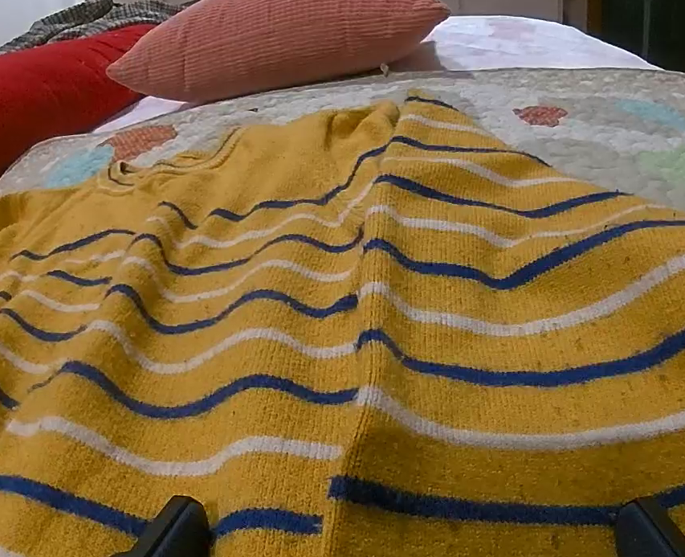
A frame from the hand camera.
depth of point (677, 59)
238cm
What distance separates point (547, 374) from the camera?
12cm
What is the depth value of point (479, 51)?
66cm
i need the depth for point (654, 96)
38cm
